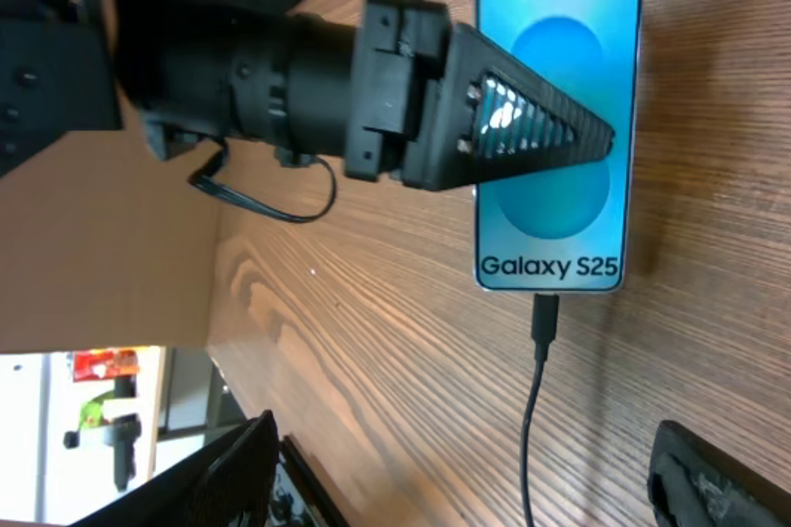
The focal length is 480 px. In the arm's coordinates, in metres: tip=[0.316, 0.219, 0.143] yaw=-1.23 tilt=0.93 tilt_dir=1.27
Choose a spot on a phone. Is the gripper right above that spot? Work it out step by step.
Phone: pixel (552, 213)
Where the gripper would land: (738, 370)
Gap right in the picture ≈ -0.057 m
Gap up in the picture ≈ 0.067 m
Picture right, in the arm's axes = (cos(yaw), sin(yaw)) = (cos(-1.23), sin(-1.23)) = (0.334, -0.942)
Picture up, in the arm's axes = (-sin(yaw), cos(yaw)) = (0.942, 0.334)
Move = gap right * picture right + gap up * picture up = -0.057 * (0.334, -0.942) + 0.067 * (0.942, 0.334) = (0.044, 0.076) m
New position = tip + move = (0.316, 0.219) + (0.044, 0.076) = (0.360, 0.295) m
Length of the move = sqrt(0.044^2 + 0.076^2) = 0.088 m
Lined up (within 0.02 m)? 0.088 >= 0.02, so no
